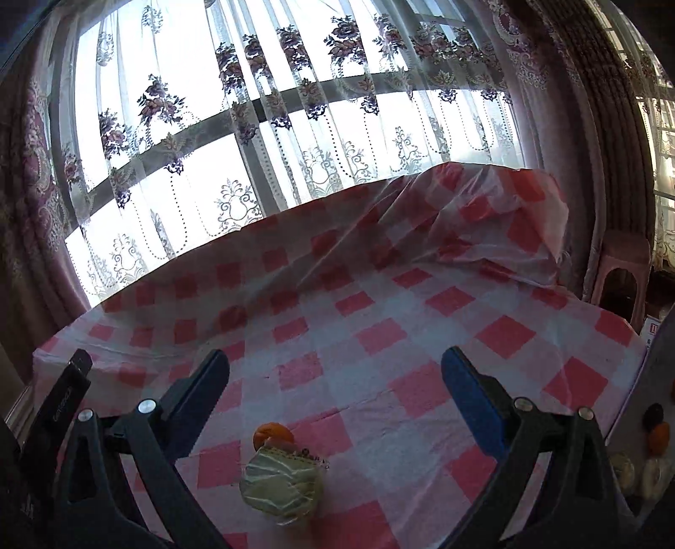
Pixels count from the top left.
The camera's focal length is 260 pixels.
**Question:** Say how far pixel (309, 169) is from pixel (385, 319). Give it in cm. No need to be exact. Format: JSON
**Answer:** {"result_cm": 46}

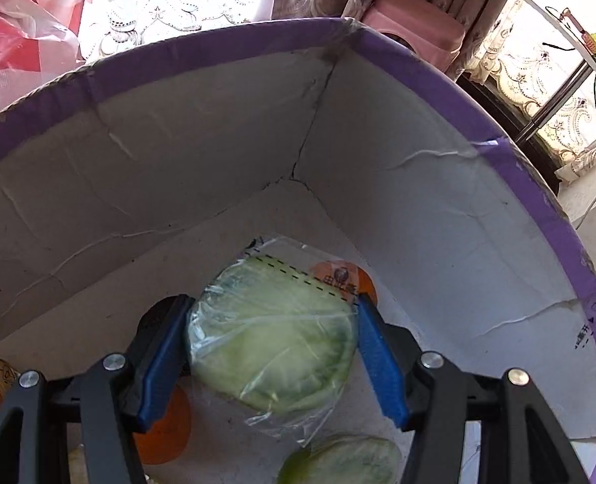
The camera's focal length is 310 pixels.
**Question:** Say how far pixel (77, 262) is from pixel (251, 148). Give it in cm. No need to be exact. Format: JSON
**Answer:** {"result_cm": 10}

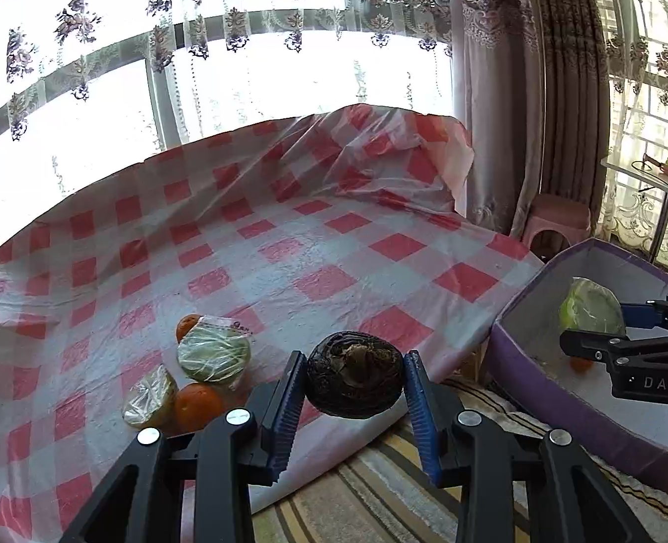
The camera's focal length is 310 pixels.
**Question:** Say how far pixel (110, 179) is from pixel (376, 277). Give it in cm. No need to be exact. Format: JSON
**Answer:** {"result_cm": 58}

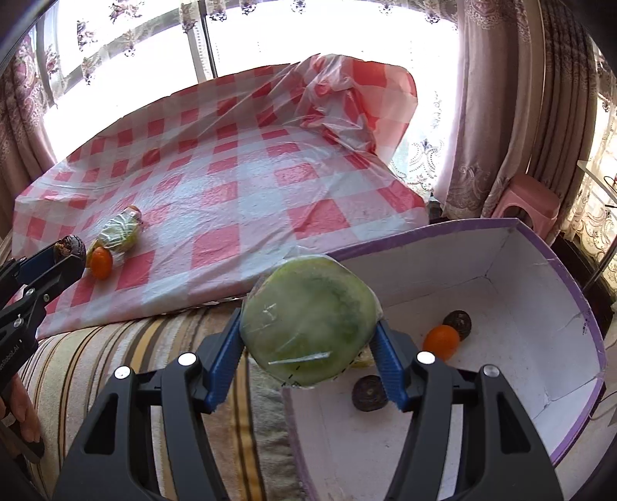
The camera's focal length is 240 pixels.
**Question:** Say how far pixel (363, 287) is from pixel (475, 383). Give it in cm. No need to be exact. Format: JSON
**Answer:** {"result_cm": 7}

